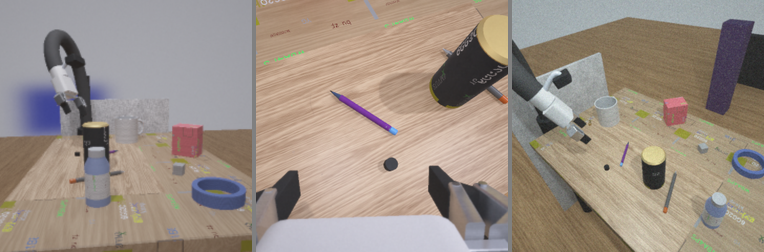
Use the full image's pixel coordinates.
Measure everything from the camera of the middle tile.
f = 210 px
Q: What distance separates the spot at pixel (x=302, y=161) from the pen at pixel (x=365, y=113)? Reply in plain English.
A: A straight line from the spot at pixel (x=302, y=161) to the pen at pixel (x=365, y=113) would be 10.6 centimeters long.
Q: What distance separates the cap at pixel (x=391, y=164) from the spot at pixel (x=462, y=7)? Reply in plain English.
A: A straight line from the cap at pixel (x=391, y=164) to the spot at pixel (x=462, y=7) would be 34.2 centimeters long.
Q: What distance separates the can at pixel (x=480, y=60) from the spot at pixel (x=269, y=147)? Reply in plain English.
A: A straight line from the can at pixel (x=480, y=60) to the spot at pixel (x=269, y=147) would be 26.9 centimeters long.
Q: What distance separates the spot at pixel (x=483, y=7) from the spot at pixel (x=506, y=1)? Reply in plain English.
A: A straight line from the spot at pixel (x=483, y=7) to the spot at pixel (x=506, y=1) would be 5.9 centimeters long.
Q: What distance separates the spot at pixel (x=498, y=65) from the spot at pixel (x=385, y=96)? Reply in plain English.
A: A straight line from the spot at pixel (x=498, y=65) to the spot at pixel (x=385, y=96) would be 14.8 centimeters long.
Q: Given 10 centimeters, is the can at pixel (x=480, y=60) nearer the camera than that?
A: nope
